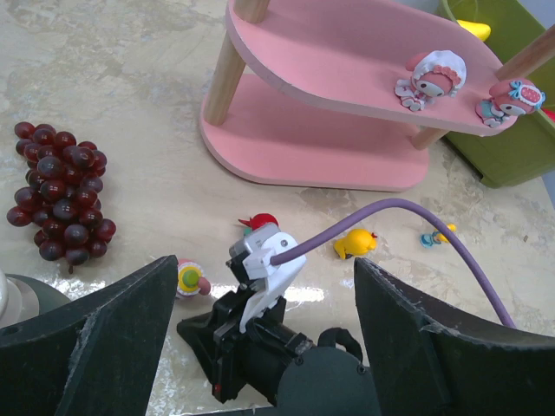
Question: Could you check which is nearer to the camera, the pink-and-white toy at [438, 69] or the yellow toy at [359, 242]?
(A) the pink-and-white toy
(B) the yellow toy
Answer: A

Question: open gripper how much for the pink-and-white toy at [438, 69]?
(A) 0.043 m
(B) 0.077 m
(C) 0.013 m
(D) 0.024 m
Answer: A

